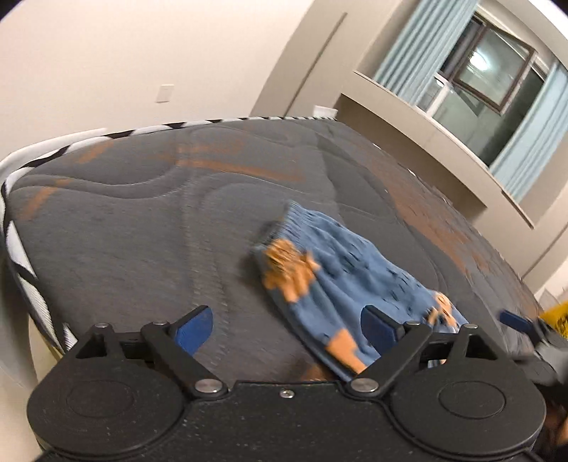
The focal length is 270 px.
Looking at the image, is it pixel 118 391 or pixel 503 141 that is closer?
pixel 118 391

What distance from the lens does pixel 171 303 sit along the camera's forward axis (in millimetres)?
159

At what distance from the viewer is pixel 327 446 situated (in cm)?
4.3

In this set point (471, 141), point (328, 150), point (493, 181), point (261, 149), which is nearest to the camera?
point (261, 149)

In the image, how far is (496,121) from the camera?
1.852 metres

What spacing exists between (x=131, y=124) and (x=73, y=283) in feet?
4.103

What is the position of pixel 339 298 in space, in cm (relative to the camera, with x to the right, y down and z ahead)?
(4.1, 4.2, 20.8)

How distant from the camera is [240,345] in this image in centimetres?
16.2

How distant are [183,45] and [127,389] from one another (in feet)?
4.642

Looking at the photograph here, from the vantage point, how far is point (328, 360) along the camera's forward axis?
0.176m

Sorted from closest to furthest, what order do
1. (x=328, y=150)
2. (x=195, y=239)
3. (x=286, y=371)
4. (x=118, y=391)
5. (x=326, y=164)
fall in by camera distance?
1. (x=118, y=391)
2. (x=286, y=371)
3. (x=195, y=239)
4. (x=326, y=164)
5. (x=328, y=150)

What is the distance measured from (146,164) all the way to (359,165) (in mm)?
588

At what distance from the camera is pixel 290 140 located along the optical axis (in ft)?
1.825

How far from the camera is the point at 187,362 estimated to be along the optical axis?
0.072 metres

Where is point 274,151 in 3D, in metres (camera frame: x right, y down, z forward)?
(-0.025, -0.167, 0.448)

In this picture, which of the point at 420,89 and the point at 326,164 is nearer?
the point at 326,164

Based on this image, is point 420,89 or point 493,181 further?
point 420,89

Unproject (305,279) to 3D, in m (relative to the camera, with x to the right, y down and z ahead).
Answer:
(0.013, 0.025, 0.200)

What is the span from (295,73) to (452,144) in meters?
1.237

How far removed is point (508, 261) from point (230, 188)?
89.10 inches

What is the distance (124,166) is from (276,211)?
179mm

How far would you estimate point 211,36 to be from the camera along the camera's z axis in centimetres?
101.0

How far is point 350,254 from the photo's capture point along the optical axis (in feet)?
0.811
